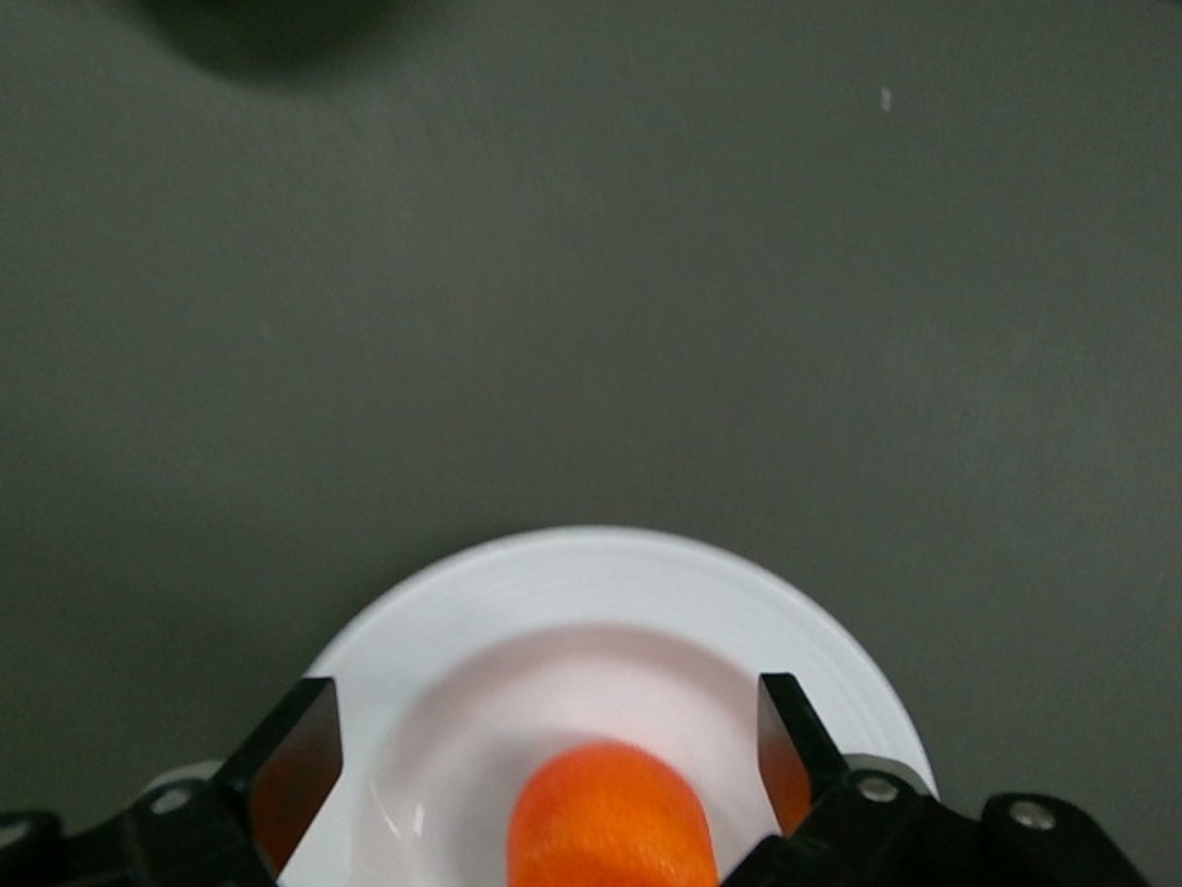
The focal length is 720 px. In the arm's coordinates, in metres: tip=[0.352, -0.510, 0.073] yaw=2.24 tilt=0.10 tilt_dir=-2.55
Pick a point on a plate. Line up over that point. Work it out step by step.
Plate: pixel (536, 645)
Going straight down, the gripper lands at: (564, 642)
Offset right in the image ≈ -0.009 m
Offset up in the image ≈ 0.000 m
Image right, in the arm's axes = (cos(yaw), sin(yaw)) = (cos(2.24), sin(2.24)) = (-0.620, 0.784)
Image up, in the arm's axes = (-sin(yaw), cos(yaw)) = (-0.784, -0.620)
Move = offset right × image right + offset up × image up = -0.009 × (-0.620, 0.784) + 0.000 × (-0.784, -0.620) = (0.006, -0.007) m
Target = tip + move = (0.352, -0.510) + (0.006, -0.007) = (0.358, -0.517) m
Length of the move = √(0.006² + (-0.007)²) = 0.009 m
Lined up before moving (within 0.02 m)? 0.009 < 0.02, so yes
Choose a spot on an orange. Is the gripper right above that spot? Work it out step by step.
Orange: pixel (604, 817)
Going straight down, the gripper lands at: (564, 642)
Offset right in the image ≈ 0.012 m
Offset up in the image ≈ -0.041 m
Image right, in the arm's axes = (cos(yaw), sin(yaw)) = (cos(2.24), sin(2.24)) = (-0.620, 0.784)
Image up, in the arm's axes = (-sin(yaw), cos(yaw)) = (-0.784, -0.620)
Move = offset right × image right + offset up × image up = 0.012 × (-0.620, 0.784) + (-0.041) × (-0.784, -0.620) = (0.025, 0.035) m
Target = tip + move = (0.352, -0.510) + (0.025, 0.035) = (0.377, -0.475) m
Length of the move = √(0.025² + 0.035²) = 0.043 m
Lined up (within 0.02 m)? 0.043 ≥ 0.02, so no
